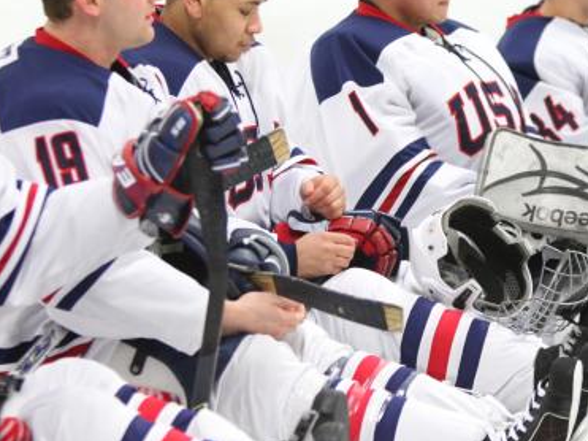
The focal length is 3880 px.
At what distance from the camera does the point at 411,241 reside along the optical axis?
783 centimetres

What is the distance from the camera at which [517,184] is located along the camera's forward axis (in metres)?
7.84

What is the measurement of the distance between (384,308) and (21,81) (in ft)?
2.47

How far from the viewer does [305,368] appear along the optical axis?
658 cm

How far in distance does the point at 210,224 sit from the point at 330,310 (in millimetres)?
537

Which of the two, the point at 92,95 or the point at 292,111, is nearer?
the point at 92,95

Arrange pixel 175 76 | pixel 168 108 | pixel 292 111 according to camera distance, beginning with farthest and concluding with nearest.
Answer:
1. pixel 292 111
2. pixel 175 76
3. pixel 168 108

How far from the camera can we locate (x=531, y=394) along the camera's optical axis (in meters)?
7.36

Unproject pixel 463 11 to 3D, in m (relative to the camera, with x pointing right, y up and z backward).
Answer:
(0.79, 0.97, -18.08)

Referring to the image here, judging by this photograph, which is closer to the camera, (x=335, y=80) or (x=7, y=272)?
(x=7, y=272)

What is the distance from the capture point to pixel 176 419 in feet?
19.4

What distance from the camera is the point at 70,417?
5.49m

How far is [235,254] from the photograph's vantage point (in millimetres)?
6781

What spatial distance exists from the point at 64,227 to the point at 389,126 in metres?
2.67

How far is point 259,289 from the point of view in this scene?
6.73 meters

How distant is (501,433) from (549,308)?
108cm

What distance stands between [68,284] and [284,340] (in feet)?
2.68

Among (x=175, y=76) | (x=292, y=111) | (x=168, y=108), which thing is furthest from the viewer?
(x=292, y=111)

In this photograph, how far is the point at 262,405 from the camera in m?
6.53

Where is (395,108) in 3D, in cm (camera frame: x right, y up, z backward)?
(23, 25, -864)

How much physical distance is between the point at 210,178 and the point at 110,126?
2.53ft

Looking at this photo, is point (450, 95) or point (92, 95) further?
point (450, 95)

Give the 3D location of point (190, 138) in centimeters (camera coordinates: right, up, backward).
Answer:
(-15, 12, -567)
